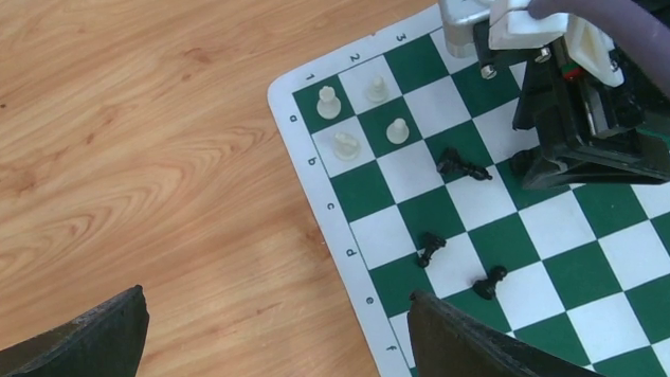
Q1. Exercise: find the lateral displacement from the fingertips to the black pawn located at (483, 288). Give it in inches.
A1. It's 5.4 in to the right.

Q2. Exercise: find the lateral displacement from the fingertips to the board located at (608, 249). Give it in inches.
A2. It's 8.6 in to the right.

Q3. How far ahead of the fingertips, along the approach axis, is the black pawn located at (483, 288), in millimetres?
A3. Around 90 mm to go.

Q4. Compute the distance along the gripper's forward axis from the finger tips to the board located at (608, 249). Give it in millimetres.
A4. The board located at (608, 249) is 108 mm ahead.

